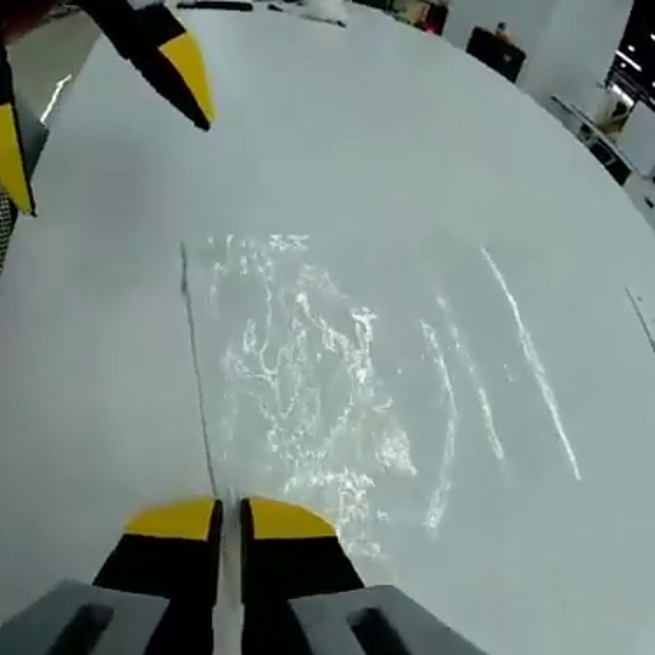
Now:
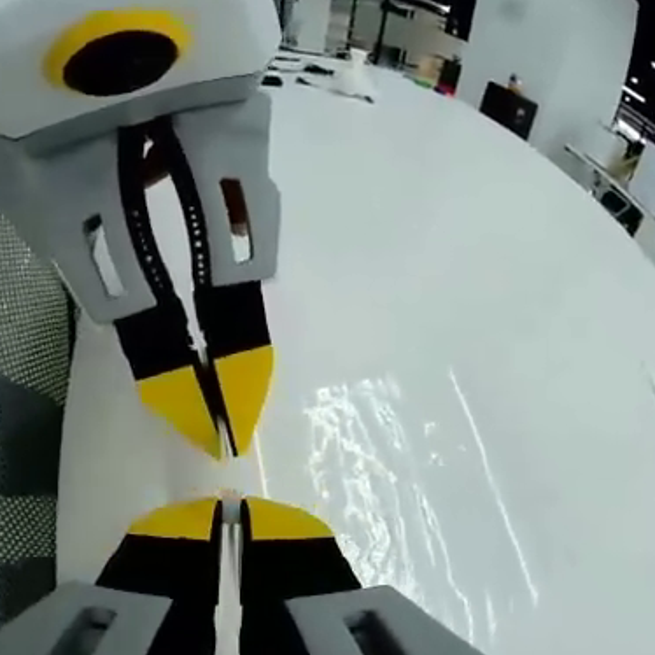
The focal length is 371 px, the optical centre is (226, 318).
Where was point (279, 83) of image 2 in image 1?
[249, 8]
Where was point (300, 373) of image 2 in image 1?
[243, 225]
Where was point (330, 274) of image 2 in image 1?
[281, 148]
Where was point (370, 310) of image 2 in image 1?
[321, 179]
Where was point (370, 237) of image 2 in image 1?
[327, 124]
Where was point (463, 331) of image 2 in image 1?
[423, 207]
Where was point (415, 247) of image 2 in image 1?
[375, 136]
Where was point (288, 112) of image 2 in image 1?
[255, 31]
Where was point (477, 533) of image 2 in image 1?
[447, 402]
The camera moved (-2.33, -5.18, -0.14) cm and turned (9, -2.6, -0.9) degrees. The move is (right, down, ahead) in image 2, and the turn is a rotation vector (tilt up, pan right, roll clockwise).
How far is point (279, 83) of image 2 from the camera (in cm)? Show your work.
In image 1: (249, 8)
Lens distortion: too large to triangulate
Depth: about 68.5 cm
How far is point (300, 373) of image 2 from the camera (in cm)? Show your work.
In image 1: (243, 225)
Lens distortion: small
Corrected for the turn = (243, 225) rotated by (-9, 2.6, 0.9) degrees = (260, 285)
Disparity in y = 285 - 373 = -88 px
Pixels from centre = 285 - 318 = -33 px
Depth = (focal length * move down - pixels from centre * move ahead) / disparity = (371 * (-5.18) - (-33) * (-0.14)) / (-88) = (-1921.78 - 4.62) / (-88) = -1926.4 / (-88) = 21.9 cm
